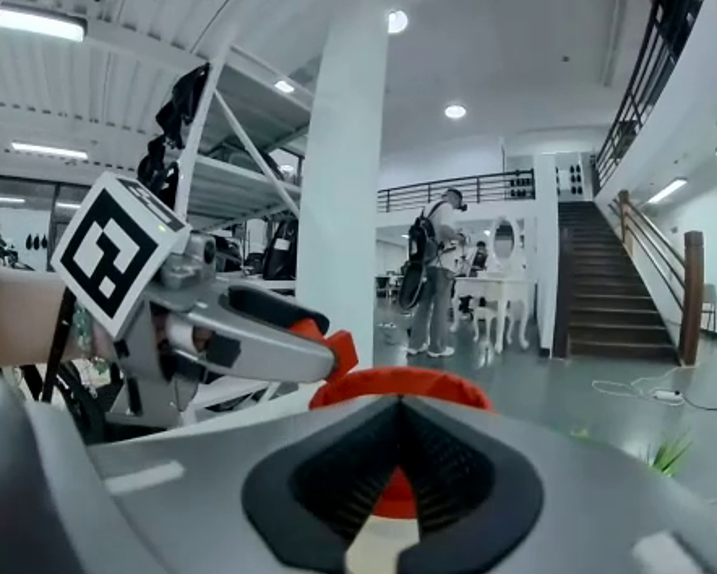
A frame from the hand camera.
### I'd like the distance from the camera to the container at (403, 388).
0.31 metres

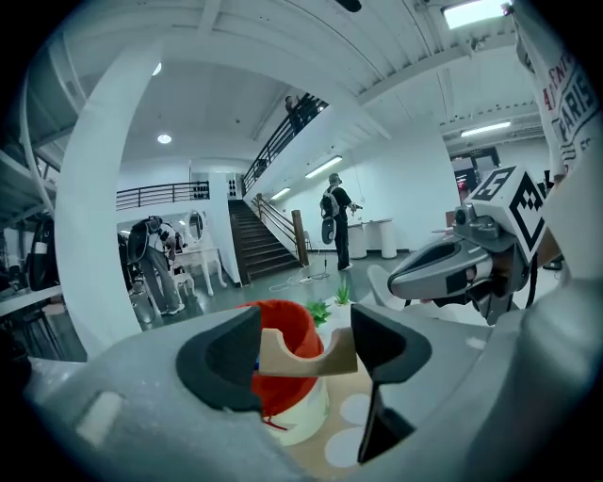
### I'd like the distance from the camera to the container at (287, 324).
0.23 metres

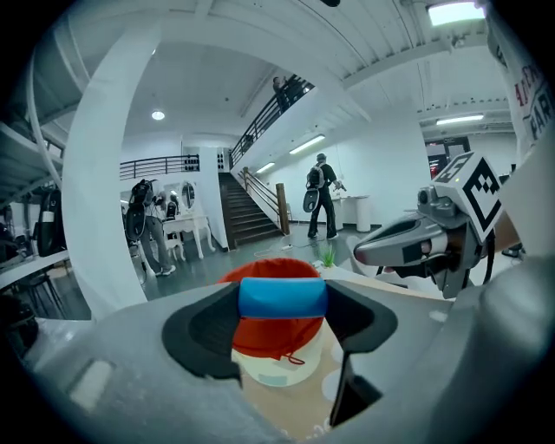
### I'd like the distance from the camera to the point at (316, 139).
2.78 metres

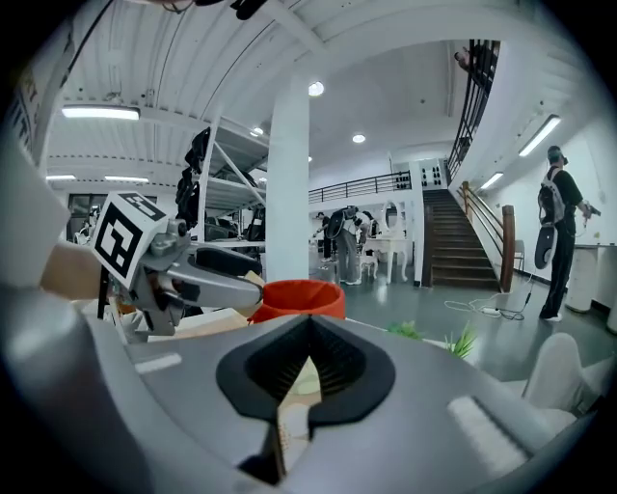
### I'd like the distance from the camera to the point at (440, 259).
2.19 metres

